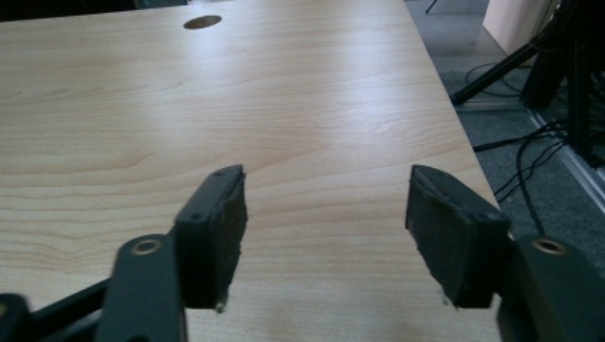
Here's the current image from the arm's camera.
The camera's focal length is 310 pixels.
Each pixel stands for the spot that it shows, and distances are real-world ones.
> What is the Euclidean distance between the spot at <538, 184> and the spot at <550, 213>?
about 0.108 m
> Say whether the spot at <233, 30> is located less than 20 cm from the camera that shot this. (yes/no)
no
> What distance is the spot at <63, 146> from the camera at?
about 0.222 m
